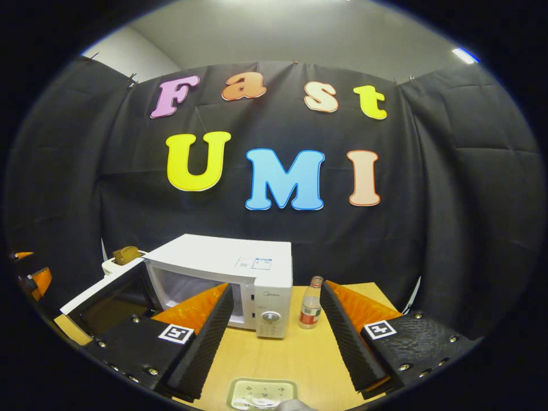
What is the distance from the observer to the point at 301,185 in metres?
0.786

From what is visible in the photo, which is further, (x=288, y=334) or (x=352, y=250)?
(x=352, y=250)

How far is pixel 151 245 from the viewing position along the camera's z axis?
771 millimetres

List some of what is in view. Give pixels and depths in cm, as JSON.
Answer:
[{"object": "microwave", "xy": [244, 265], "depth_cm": 40.7}, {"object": "drink bottle", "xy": [311, 311], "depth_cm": 40.3}]

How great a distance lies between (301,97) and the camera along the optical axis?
2.464 ft

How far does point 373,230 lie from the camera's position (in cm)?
78.6

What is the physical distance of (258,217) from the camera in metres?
0.792

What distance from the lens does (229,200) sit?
0.781m

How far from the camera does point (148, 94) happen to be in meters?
0.700

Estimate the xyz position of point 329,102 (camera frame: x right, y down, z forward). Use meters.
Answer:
(0.278, -0.594, 0.763)

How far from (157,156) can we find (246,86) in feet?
1.950

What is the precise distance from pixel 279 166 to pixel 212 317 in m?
0.744

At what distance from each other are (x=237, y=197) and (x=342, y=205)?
0.472 meters

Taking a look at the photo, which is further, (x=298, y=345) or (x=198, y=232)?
(x=198, y=232)

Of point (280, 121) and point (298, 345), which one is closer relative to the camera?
point (298, 345)

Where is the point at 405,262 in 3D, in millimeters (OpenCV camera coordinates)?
(724, 352, 770)

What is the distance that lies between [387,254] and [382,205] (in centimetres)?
28.7

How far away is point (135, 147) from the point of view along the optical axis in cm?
71.8
